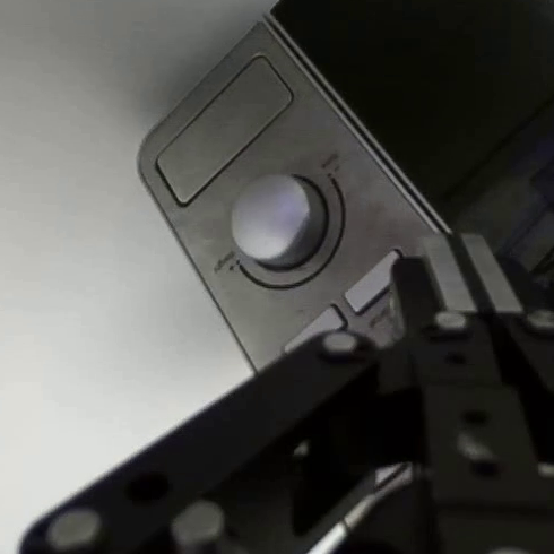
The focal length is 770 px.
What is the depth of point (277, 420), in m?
0.102
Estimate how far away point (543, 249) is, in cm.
22.3
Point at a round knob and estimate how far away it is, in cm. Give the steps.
Location: (277, 222)
Edges: (230, 223), (329, 223)
Span in pixels = 329 - 230 = 99 px
Physical span ≈ 3.3 cm
Depth = focal length · physical span / span in pixels = 770 · 3.3 / 99 = 25.7 cm
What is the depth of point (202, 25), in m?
0.296
